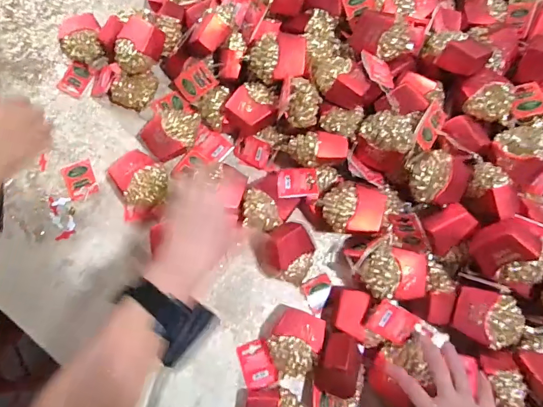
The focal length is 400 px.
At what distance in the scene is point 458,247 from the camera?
0.57m

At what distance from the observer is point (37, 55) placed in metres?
0.65

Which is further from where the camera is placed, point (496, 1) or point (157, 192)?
point (496, 1)

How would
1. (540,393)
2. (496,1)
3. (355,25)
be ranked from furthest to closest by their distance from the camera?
1. (496,1)
2. (355,25)
3. (540,393)

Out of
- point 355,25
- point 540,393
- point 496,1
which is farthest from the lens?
point 496,1

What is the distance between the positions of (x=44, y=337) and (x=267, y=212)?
0.36 meters

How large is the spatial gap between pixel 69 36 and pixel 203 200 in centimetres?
35.1

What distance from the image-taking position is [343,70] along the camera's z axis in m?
0.56

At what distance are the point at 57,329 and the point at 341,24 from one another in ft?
2.11

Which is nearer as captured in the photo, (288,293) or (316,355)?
(316,355)

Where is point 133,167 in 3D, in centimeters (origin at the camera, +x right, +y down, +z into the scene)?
(-20.4, -5.3, 57.9)

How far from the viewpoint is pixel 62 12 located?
2.200 feet

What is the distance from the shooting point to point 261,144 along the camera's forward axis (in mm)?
620

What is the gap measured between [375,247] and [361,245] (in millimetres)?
40

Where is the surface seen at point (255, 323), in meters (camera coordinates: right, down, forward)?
(-0.025, 0.174, 0.600)

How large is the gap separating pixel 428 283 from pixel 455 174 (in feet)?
0.53

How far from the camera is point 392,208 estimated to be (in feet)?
2.04

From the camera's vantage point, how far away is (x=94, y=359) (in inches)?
14.09

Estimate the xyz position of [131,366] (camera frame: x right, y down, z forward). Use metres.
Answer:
(-0.128, 0.147, 0.371)

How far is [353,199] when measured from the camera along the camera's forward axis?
0.58 m

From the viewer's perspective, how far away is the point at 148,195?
0.58 metres

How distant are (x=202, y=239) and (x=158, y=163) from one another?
0.13m
